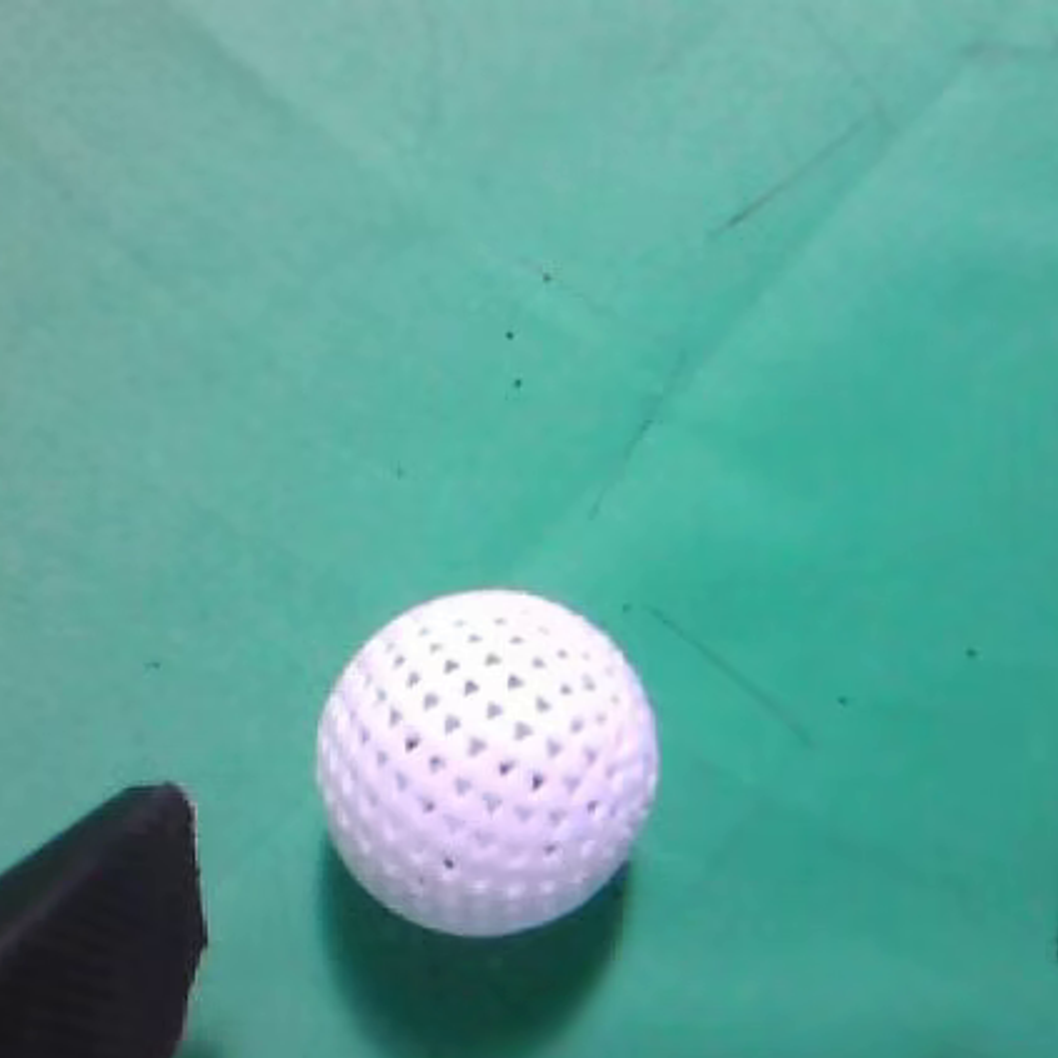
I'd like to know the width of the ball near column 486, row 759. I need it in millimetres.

About 37 mm across.

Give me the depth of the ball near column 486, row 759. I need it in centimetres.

The ball near column 486, row 759 sits about 12.3 cm away.

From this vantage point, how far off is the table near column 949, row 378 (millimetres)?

It's roughly 184 mm from the lens.

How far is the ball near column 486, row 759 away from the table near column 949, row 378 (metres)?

I'd say 0.099 m.

